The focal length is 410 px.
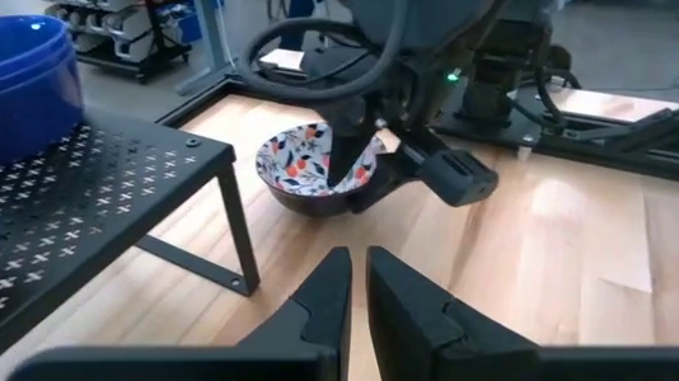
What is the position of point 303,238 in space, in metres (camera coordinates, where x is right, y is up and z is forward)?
(-0.034, -0.044, 0.379)

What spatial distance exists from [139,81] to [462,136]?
2.892m

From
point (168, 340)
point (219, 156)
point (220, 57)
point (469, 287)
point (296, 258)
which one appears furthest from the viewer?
point (220, 57)

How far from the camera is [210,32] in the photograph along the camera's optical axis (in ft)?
8.989

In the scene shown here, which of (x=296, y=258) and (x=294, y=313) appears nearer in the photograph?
(x=294, y=313)

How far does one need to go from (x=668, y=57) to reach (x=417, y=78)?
132.24 inches

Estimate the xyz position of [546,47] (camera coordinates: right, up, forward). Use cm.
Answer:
(21.0, 14.6, 42.9)

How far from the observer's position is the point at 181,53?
3043 mm

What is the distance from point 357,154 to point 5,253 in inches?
9.84

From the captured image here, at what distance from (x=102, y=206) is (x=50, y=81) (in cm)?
10.2

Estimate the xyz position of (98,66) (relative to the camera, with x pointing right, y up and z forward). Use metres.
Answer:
(-1.838, 0.944, 3.056)

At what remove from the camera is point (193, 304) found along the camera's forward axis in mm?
324

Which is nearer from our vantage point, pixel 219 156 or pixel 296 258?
pixel 219 156

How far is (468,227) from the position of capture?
15.06 inches

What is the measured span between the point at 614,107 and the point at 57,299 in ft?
2.045

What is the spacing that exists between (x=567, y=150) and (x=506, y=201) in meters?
0.112

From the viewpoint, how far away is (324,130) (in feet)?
1.417

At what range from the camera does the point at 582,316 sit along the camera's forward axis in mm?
305

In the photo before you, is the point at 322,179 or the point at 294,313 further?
the point at 322,179

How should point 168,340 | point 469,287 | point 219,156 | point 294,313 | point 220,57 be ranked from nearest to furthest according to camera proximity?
point 294,313, point 219,156, point 168,340, point 469,287, point 220,57

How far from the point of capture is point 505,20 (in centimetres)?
39.6

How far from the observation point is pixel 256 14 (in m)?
3.417

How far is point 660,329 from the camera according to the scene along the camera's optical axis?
29.6cm
